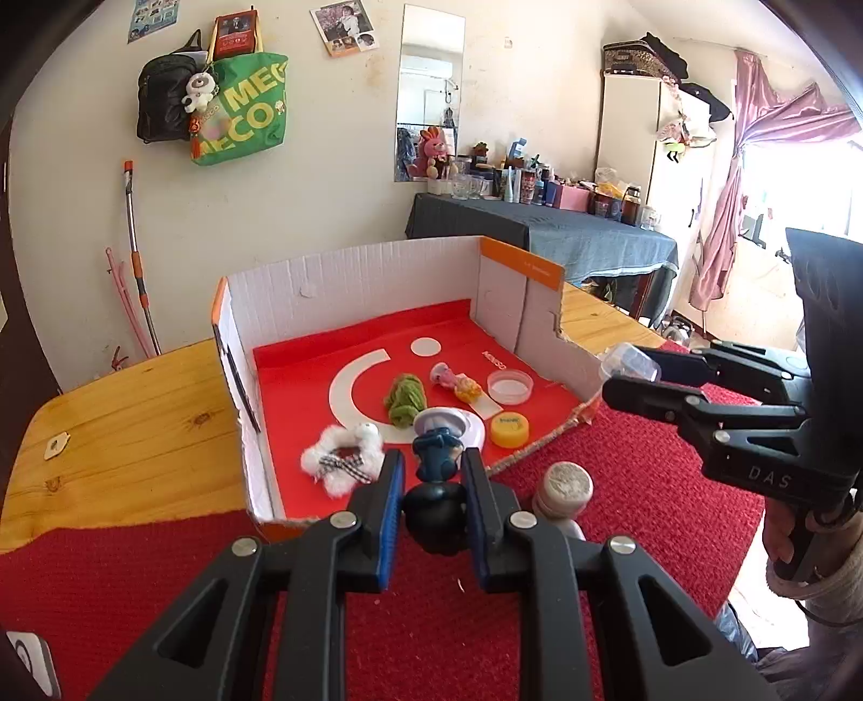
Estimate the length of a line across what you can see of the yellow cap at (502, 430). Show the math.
Physical size ≈ 3.1 cm
Endpoints: (488, 430), (529, 430)
Apparent size = 529 − 488 = 41 px
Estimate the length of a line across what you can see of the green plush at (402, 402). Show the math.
Physical size ≈ 3.9 cm
Endpoints: (389, 419), (421, 381)
Apparent size = √((421 − 389)² + (419 − 381)²) = 50 px
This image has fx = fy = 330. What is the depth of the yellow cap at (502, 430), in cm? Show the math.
Distance = focal length × physical size / apparent size = 330 × 3.1 / 41 = 25.0 cm
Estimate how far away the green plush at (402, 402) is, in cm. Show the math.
Distance = focal length × physical size / apparent size = 330 × 3.9 / 50 = 25.7 cm
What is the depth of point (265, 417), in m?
0.259
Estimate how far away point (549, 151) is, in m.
1.384
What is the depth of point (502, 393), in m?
0.289
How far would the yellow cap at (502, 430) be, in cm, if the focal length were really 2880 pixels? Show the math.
Distance = focal length × physical size / apparent size = 2880 × 3.1 / 41 = 217.8 cm
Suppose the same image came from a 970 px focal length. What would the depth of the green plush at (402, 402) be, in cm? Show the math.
Distance = focal length × physical size / apparent size = 970 × 3.9 / 50 = 75.7 cm
